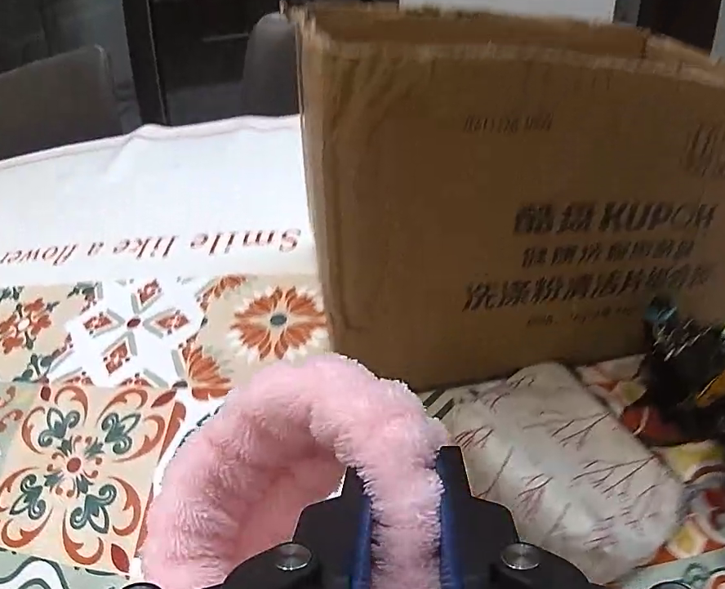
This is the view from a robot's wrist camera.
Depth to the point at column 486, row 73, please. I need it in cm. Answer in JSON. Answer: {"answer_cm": 13.8}
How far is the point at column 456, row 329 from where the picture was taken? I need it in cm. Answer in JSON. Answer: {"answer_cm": 20.3}
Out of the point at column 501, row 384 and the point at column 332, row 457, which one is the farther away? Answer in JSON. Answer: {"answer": "point at column 501, row 384"}
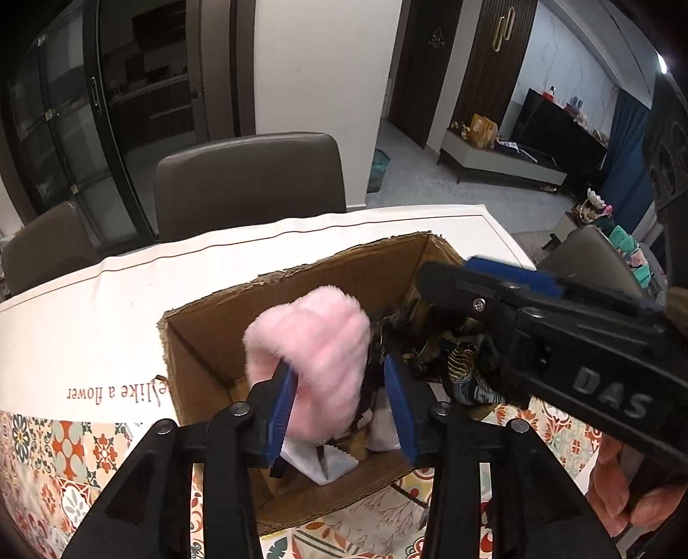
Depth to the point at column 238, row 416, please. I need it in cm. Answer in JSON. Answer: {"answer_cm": 7.3}
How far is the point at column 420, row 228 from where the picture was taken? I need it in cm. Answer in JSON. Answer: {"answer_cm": 46.0}
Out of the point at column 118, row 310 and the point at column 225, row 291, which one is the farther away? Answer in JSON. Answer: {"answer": "point at column 118, row 310"}
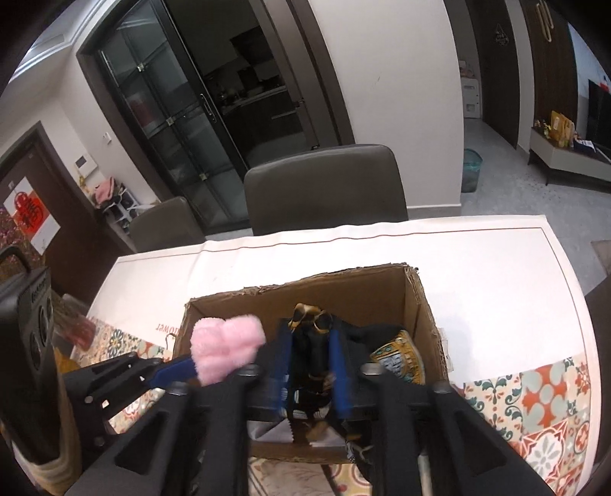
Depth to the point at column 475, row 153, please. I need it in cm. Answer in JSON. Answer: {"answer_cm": 122.4}
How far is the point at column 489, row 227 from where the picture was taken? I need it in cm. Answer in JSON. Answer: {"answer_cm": 33.8}
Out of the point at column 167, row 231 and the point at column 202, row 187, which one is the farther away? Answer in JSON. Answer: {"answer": "point at column 202, row 187"}
